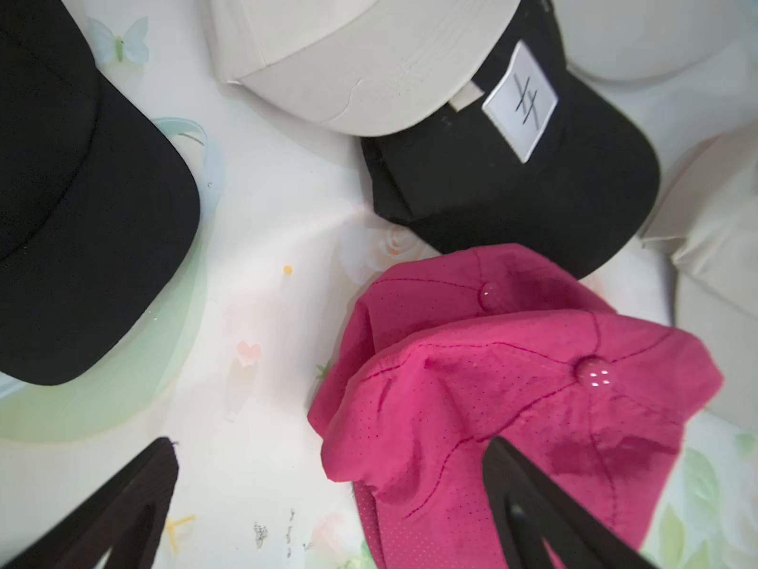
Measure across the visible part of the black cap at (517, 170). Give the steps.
Physical size ≈ 16.4 cm
Edges: (432, 245), (600, 98)
Size in the image = sqrt((600 - 432)^2 + (245 - 98)^2) = 223 px
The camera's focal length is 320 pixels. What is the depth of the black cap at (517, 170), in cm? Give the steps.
Distance = focal length * physical size / size in the image = 320 * 16.4 / 223 = 23.5 cm
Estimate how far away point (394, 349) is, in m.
0.16
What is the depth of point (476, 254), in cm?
19.3
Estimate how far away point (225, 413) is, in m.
0.22
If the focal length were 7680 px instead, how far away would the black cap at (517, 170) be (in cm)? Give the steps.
Distance = focal length * physical size / size in the image = 7680 * 16.4 / 223 = 564.8 cm
